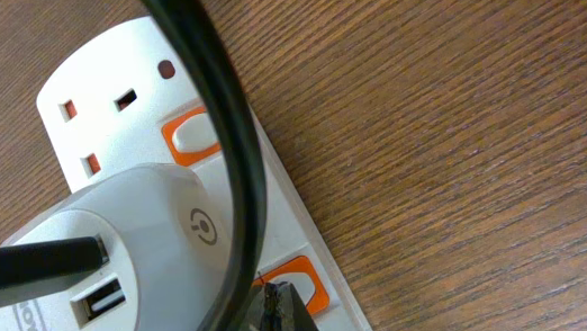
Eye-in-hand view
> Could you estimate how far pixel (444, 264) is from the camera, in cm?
11.2cm
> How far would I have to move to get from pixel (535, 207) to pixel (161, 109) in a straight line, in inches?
4.5in
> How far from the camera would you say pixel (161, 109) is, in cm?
11.2cm
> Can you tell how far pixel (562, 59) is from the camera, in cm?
10.6cm
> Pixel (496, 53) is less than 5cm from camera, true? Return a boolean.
False
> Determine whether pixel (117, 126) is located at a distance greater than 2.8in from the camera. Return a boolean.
True
